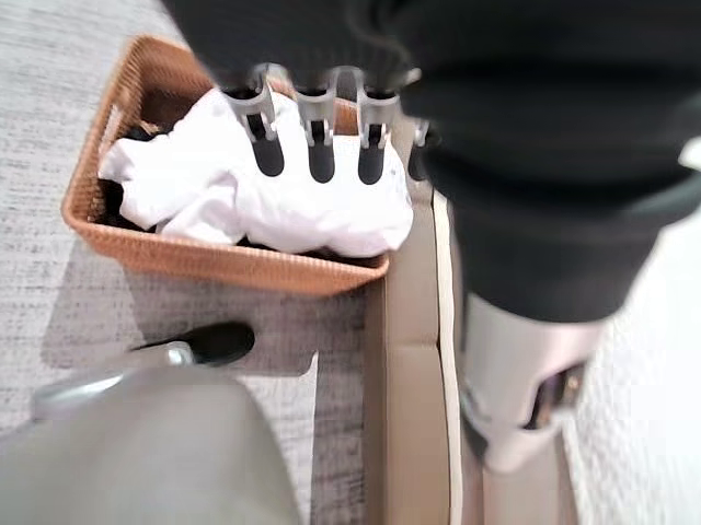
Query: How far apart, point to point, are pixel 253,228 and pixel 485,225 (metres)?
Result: ~0.460 metres
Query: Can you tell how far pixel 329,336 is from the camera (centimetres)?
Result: ~63.9 centimetres
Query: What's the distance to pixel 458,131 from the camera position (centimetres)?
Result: ~6.1 centimetres
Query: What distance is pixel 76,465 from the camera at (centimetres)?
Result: ~17.0 centimetres
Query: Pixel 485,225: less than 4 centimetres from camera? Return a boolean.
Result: false
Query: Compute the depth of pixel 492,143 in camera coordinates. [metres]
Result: ~0.058 metres
